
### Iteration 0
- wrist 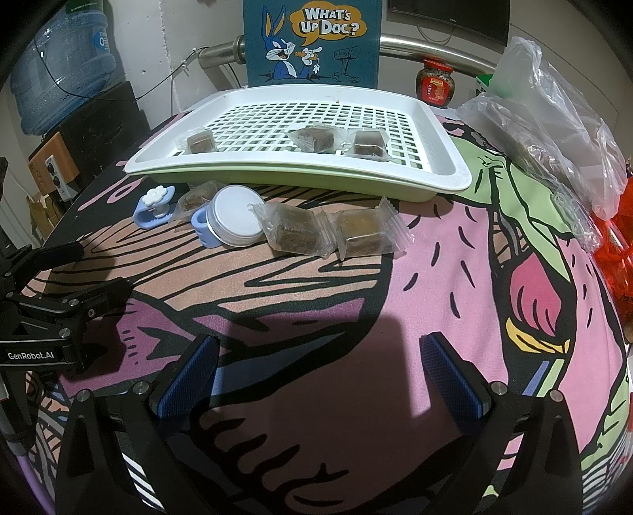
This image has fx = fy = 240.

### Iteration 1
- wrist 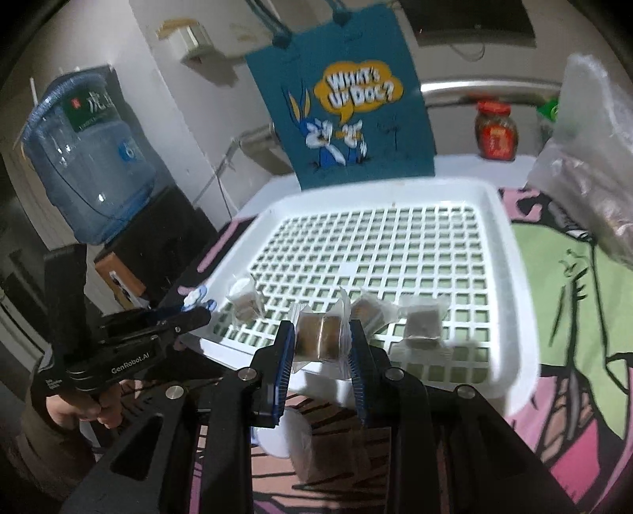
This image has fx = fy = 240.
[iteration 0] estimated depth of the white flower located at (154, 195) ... 0.152 m.
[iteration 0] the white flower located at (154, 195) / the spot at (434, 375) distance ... 0.215 m.
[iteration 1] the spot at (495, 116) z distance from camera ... 0.257 m.
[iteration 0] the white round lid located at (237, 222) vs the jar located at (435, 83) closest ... The white round lid.
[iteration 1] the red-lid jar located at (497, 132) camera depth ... 0.269 m.
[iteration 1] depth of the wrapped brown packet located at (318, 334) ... 0.116 m.
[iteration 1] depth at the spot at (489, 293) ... 0.158 m.
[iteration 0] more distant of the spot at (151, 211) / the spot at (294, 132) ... The spot at (294, 132).
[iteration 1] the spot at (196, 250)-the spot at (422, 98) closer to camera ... The spot at (422, 98).
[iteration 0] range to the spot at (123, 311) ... 0.121 m.
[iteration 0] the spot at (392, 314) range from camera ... 0.122 m.
